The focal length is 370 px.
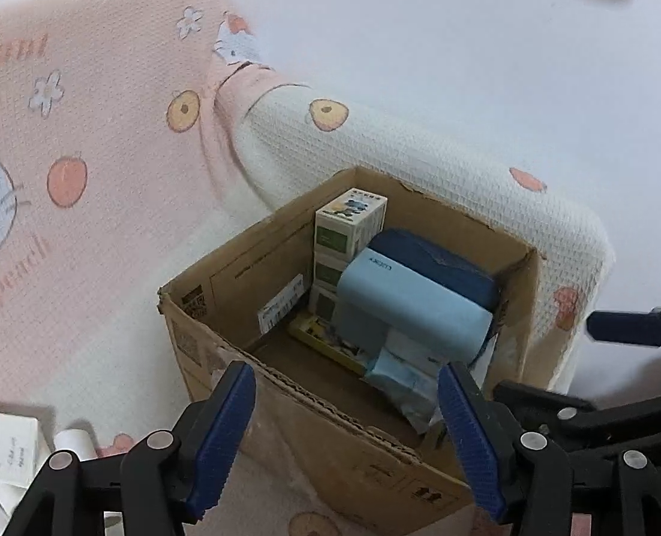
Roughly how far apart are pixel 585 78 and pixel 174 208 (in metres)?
0.576

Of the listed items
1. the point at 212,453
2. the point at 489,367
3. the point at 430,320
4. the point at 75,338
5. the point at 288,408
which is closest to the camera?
the point at 212,453

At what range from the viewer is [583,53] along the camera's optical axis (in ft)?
0.987

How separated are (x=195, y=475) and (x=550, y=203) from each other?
0.406 m

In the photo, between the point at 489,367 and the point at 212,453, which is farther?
the point at 489,367

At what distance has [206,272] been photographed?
263 mm

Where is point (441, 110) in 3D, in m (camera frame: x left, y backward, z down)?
(-0.141, -0.432, -0.206)

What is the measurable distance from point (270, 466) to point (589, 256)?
39.0cm

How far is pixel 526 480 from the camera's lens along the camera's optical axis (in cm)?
5.9

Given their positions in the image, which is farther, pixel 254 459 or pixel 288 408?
pixel 254 459

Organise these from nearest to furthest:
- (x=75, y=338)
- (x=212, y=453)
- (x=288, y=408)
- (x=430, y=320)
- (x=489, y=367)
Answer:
(x=212, y=453), (x=288, y=408), (x=489, y=367), (x=430, y=320), (x=75, y=338)

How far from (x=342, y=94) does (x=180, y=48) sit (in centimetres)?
26.3

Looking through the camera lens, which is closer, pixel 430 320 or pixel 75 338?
pixel 430 320

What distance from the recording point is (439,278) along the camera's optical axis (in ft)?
1.188

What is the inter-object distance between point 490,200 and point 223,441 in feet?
1.171

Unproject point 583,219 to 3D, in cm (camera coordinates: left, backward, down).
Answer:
(-27.8, -33.5, -5.6)

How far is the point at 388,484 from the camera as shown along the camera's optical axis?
0.649ft

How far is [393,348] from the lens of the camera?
14.17 inches

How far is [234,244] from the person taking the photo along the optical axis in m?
0.282

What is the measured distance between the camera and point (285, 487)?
313mm

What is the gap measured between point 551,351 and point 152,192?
0.568m

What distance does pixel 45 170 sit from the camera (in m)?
0.352

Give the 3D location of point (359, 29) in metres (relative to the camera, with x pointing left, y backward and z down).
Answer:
(-0.035, -0.430, -0.329)
